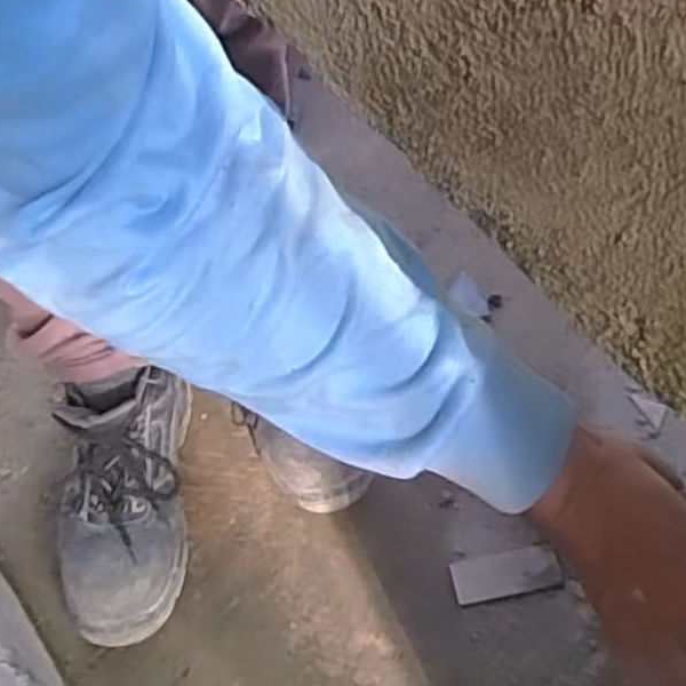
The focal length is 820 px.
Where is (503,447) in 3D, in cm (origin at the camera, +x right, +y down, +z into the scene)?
(6.6, 4.3, 33.3)

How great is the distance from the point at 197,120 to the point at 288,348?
91 millimetres

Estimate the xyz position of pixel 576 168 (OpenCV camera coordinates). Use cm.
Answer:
(5.1, -3.8, 17.7)

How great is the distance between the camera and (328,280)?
0.310 meters

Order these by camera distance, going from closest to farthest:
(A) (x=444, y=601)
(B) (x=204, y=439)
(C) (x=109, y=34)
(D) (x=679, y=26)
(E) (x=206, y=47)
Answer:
1. (D) (x=679, y=26)
2. (C) (x=109, y=34)
3. (E) (x=206, y=47)
4. (A) (x=444, y=601)
5. (B) (x=204, y=439)

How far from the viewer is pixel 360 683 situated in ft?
2.411

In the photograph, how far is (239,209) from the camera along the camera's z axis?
30.0 cm

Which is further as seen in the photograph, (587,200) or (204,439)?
(204,439)

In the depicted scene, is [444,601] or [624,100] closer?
[624,100]

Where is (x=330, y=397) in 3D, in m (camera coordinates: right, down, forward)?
(-0.005, 0.021, 0.324)

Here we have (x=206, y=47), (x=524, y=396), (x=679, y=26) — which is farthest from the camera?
(x=524, y=396)

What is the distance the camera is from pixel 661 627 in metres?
0.307

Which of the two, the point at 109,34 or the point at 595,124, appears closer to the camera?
the point at 595,124

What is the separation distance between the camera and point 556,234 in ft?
0.640

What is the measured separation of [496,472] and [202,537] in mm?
552

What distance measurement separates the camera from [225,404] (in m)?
0.921

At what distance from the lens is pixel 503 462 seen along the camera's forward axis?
1.089ft

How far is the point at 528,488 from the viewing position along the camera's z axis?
0.328 metres

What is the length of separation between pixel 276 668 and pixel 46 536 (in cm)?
26.9

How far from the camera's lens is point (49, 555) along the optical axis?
32.23 inches

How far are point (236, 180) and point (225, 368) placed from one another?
73mm

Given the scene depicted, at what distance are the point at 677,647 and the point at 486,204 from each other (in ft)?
0.642

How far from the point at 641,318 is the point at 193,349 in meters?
0.181
